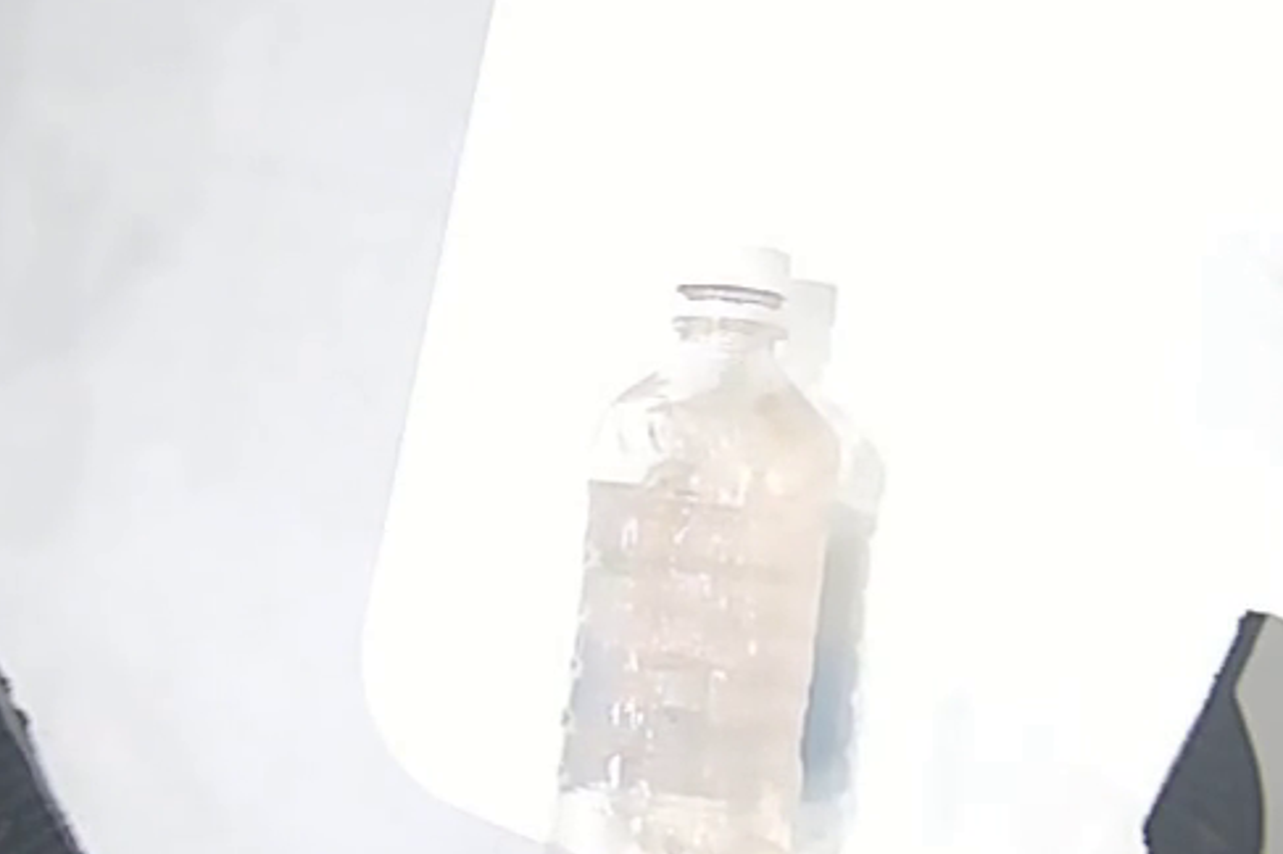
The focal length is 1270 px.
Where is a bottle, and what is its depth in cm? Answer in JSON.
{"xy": [712, 459], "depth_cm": 34.3}
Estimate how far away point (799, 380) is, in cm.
36.2
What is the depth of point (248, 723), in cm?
122.0
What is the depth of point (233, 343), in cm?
121.6
